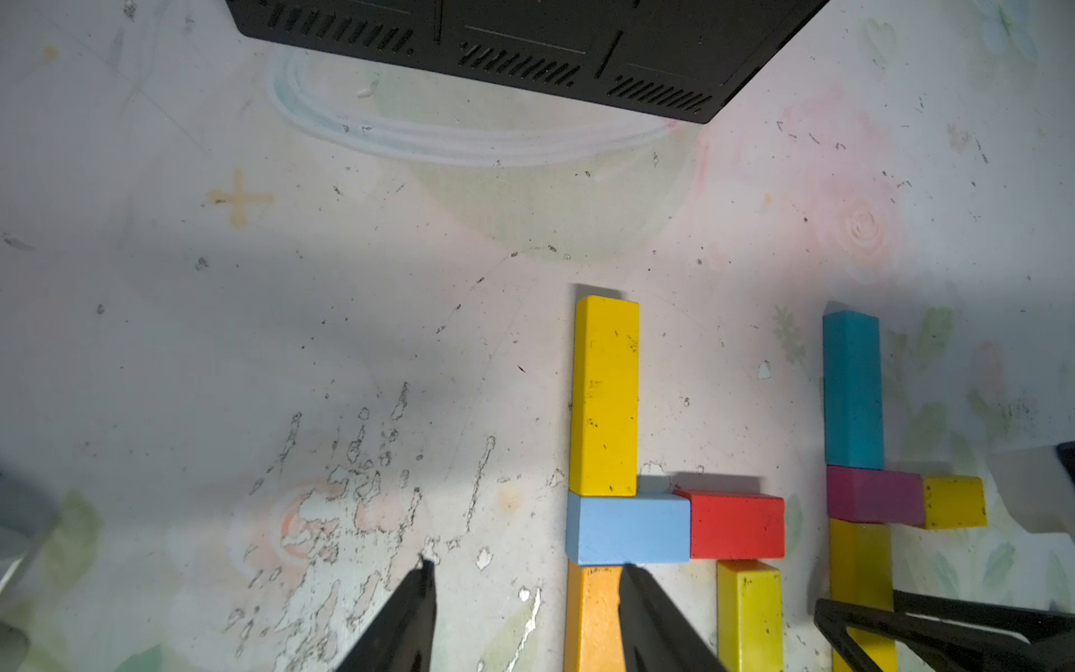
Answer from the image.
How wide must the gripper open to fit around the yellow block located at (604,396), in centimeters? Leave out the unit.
3.3

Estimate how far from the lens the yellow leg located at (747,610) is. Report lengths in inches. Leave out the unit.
7.5

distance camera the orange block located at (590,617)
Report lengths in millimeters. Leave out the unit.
169

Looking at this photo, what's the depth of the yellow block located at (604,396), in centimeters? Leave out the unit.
18.2

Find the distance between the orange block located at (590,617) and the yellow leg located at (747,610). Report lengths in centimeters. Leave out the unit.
8.7

